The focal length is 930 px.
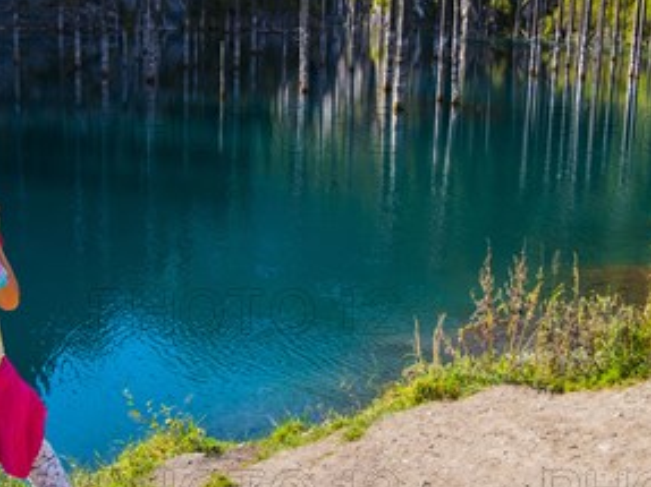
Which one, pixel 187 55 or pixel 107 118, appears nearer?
pixel 107 118

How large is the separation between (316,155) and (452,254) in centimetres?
1149

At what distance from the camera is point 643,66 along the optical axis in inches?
2686

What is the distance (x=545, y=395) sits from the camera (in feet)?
28.8

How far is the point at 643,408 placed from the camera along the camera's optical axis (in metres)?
7.93

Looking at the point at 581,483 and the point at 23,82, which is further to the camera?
the point at 23,82

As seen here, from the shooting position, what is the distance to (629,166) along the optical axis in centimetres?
2846

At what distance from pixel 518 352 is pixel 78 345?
265 inches

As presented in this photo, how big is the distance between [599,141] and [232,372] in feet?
78.1

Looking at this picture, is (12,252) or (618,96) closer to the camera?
(12,252)

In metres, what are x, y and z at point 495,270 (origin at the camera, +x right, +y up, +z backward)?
(3.22, -0.50, -17.67)

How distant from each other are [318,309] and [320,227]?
5667mm

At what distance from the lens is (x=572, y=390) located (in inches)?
349

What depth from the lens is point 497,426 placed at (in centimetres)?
784

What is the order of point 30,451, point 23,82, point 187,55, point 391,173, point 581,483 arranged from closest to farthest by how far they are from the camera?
point 30,451 < point 581,483 < point 391,173 < point 23,82 < point 187,55

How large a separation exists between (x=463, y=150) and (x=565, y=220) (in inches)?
382

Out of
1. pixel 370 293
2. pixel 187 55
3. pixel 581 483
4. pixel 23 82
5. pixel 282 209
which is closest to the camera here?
pixel 581 483

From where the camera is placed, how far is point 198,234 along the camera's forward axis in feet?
66.4

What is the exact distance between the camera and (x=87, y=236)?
19.8 metres

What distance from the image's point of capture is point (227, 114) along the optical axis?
37.2m

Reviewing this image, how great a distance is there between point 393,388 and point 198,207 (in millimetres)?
12583

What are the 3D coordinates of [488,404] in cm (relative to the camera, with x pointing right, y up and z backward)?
(148, -145, -853)

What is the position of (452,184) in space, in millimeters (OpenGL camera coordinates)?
(3493, 1638, -25540)
